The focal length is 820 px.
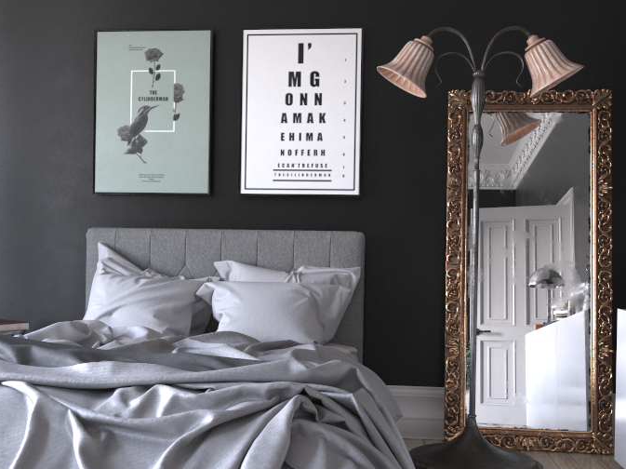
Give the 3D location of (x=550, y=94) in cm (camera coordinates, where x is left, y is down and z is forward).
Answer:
(-146, -86, 514)

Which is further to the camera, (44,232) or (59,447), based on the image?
(44,232)

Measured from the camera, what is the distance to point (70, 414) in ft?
8.75

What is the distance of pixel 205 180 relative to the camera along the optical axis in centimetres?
532

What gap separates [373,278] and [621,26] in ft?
7.13

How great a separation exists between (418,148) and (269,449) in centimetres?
309

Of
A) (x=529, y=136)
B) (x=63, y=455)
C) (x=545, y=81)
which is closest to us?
(x=63, y=455)

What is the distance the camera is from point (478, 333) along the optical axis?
198 inches

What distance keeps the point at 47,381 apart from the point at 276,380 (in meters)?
0.83

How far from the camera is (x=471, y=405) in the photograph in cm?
452

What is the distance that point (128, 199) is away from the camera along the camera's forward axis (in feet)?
17.8

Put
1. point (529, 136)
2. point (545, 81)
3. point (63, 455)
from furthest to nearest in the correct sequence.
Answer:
point (529, 136) → point (545, 81) → point (63, 455)

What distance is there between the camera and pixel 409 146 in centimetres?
525

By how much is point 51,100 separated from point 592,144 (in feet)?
11.4

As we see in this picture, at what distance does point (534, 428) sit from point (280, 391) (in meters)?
2.67

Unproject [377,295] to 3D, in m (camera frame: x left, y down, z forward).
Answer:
(-0.41, 0.39, 5.25)

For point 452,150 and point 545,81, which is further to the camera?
point 452,150

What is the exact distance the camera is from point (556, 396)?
16.3 ft

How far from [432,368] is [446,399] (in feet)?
0.91

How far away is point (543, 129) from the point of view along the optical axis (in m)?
5.14

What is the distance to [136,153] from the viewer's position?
5364mm

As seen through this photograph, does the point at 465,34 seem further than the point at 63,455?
Yes

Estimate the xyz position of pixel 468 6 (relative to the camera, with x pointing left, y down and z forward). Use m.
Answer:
(-0.97, -1.43, 5.23)
